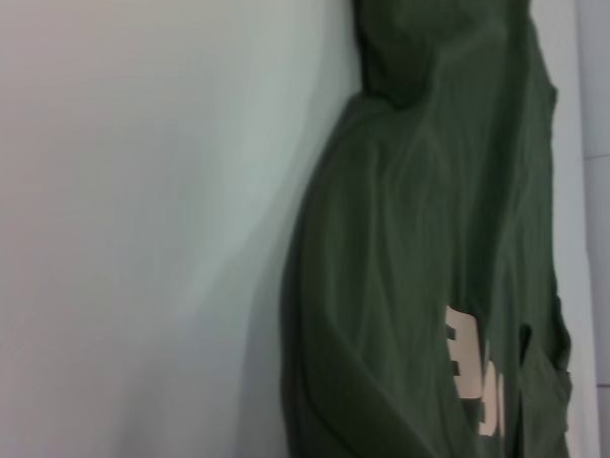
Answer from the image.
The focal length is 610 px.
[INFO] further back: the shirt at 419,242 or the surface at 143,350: shirt at 419,242
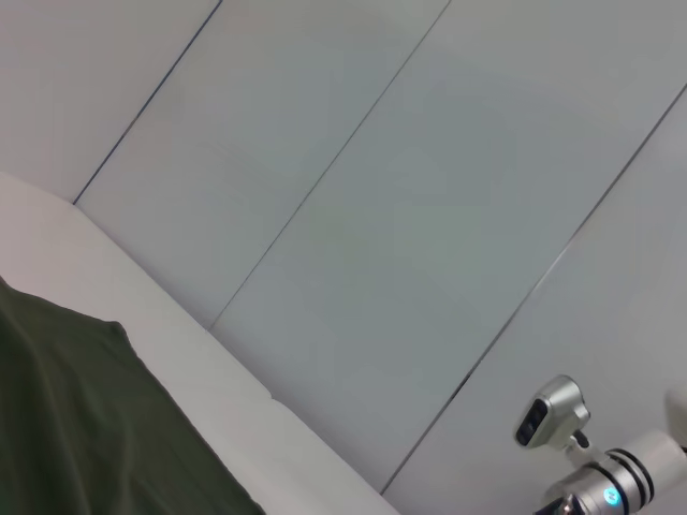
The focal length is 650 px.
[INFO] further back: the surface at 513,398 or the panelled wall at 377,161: panelled wall at 377,161
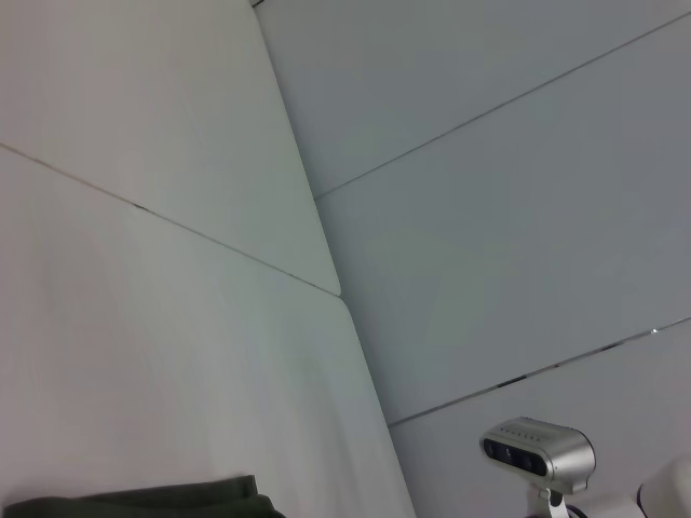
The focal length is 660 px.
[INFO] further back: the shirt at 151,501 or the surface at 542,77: surface at 542,77
